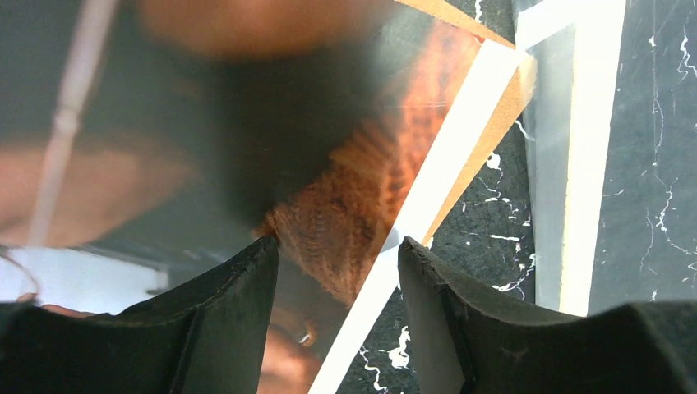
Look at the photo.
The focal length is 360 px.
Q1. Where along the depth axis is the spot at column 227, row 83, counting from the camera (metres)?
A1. 0.116 m

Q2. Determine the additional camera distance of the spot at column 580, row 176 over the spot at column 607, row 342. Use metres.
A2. 0.096 m

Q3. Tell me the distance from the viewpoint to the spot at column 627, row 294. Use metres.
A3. 0.210 m

